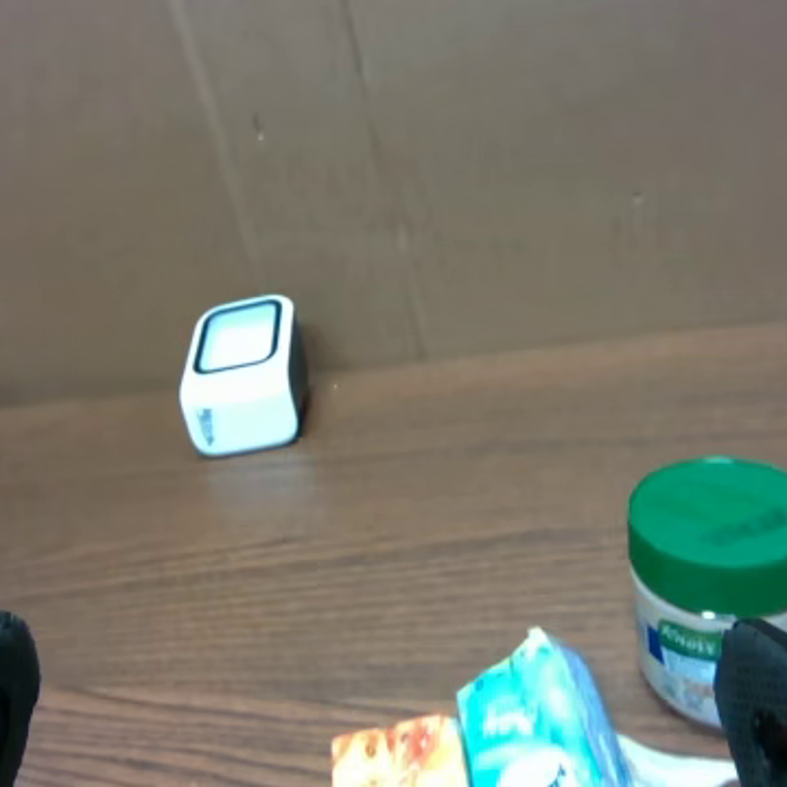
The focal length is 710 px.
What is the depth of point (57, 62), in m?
0.61
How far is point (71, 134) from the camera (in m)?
0.64
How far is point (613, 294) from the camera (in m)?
0.57
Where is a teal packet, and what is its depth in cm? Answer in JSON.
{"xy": [534, 722], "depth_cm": 24.1}
